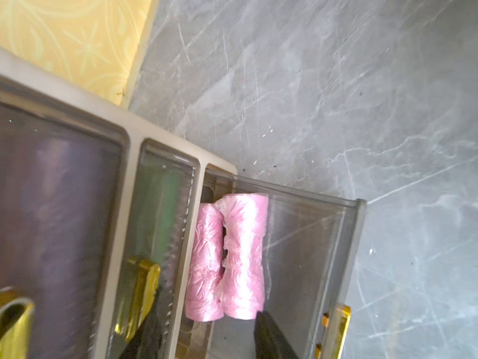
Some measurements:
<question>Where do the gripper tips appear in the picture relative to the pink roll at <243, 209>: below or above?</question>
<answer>below</answer>
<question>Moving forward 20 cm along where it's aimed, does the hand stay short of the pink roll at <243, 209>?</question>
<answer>nope</answer>
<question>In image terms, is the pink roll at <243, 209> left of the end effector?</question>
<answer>nope</answer>
